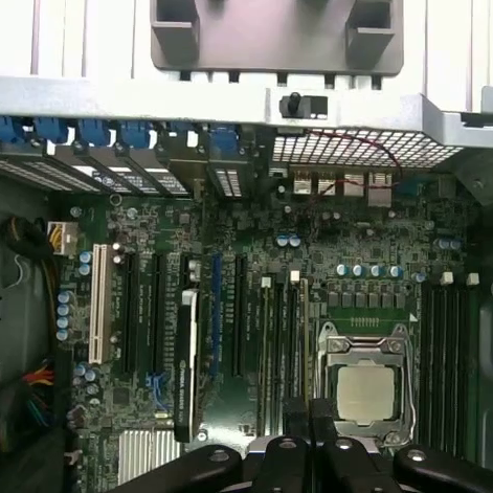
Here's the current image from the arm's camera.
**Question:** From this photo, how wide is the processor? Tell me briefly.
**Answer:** Something like 4.4 cm.

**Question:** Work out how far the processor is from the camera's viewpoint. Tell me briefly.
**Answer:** It's about 31.1 cm away.

